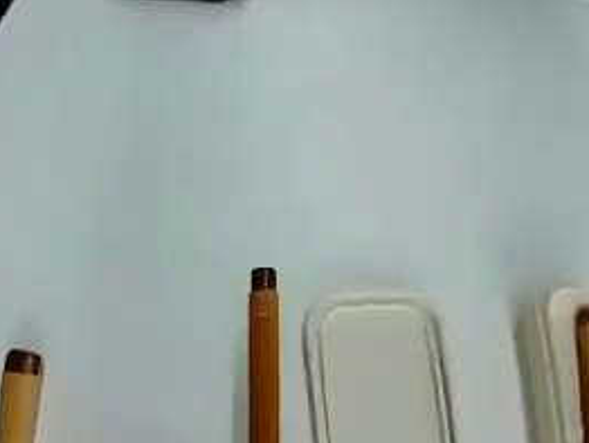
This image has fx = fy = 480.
How big is the depth gap between pixel x=443, y=10 and pixel x=565, y=203? Report lengths in inches. Tell me briefly.
About 3.2in further away.

Estimate depth: pixel x=270, y=75. Report lengths in inches. Answer in a sentence.
That's 10.1in.

Any idea how far pixel x=270, y=75 is from pixel x=565, y=203? Report lengths in inches. Tell me briefly.
About 7.0in.

Is the separation between pixel x=417, y=311 and the camera under 20in?
Yes

